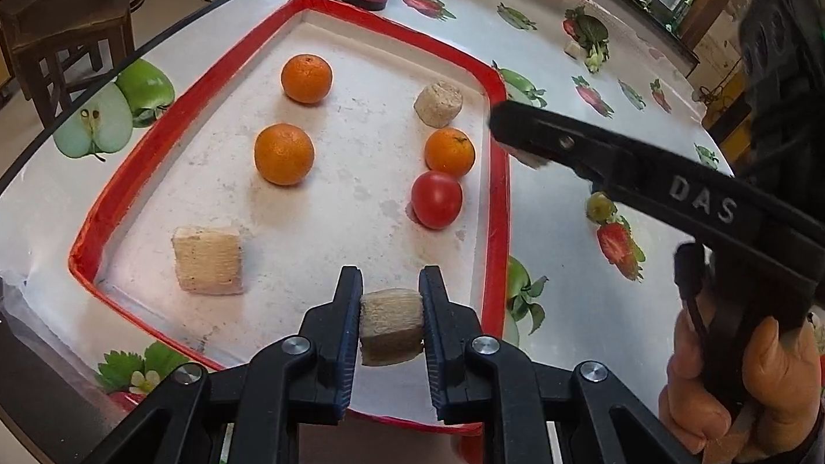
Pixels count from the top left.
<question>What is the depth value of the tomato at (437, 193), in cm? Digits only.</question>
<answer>20.5</answer>
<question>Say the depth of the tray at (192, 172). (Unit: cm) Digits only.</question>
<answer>18.7</answer>
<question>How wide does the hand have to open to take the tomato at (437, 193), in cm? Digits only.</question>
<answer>3.0</answer>
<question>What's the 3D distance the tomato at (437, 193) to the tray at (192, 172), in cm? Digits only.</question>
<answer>14.4</answer>
